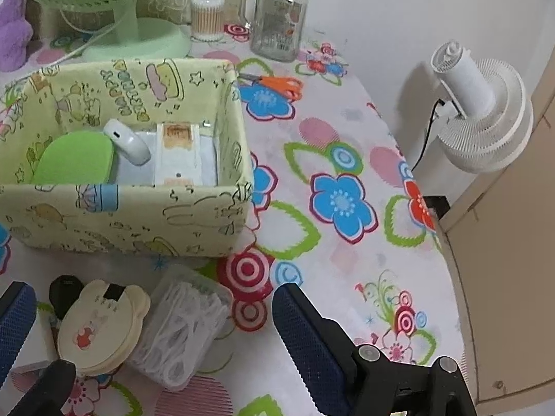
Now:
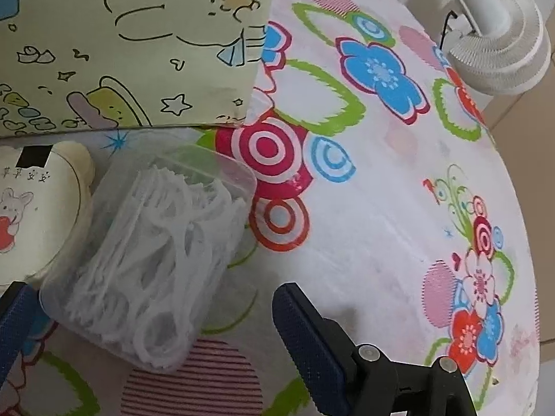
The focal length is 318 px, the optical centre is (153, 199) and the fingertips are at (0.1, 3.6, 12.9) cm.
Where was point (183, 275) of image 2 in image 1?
[190, 343]
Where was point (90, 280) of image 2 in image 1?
[143, 342]
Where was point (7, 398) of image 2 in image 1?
[86, 407]
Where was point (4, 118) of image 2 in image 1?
[89, 244]
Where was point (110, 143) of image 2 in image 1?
[154, 264]
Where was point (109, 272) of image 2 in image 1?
[154, 339]
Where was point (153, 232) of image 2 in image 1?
[177, 320]
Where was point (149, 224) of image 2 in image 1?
[176, 316]
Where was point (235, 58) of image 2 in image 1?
[228, 231]
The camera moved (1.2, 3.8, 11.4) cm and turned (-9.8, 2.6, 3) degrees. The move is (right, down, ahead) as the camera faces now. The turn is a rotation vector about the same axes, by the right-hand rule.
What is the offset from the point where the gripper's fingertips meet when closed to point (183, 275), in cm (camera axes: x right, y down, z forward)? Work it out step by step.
Match in image 1: (190, 343)
Lens distortion: too large to triangulate
Depth ~ 11.4 cm
Right of the camera = (x - centre x) * depth / focal length = (183 - 153) * 11.4 / 318 = 1.1 cm
Down from the camera = (y - centre y) * depth / focal length = (275 - 199) * 11.4 / 318 = 2.7 cm
Offset = (right, down, depth) - fingertips = (1.1, 2.7, 11.4) - (0.1, 3.6, 12.9) = (1.0, -0.9, -1.5) cm
Between the fingers? maybe
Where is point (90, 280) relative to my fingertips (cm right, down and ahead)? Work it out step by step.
Match in image 1: (143, 342)
Lens distortion: small
Corrected for the turn = (143, 342) rotated by (9.8, -2.6, -3) degrees = (135, 282)
Parallax in x = 135 - 90 = 45 px
Pixels from centre = 135 - 153 = -18 px
Depth = (focal length * move right - pixels from centre * move ahead) / parallax = (318 * 1.2 - (-18) * 11.4) / 45 = (381.6 - (-205.2)) / 45 = 586.8 / 45 = 13.0 cm
Right of the camera ~ -2.7 cm
Down from the camera ~ 3.5 cm
Offset = (right, down, depth) - fingertips = (-2.7, 3.5, 13.0) - (0.1, 3.6, 12.9) = (-2.8, -0.1, 0.1) cm
Between the fingers? maybe
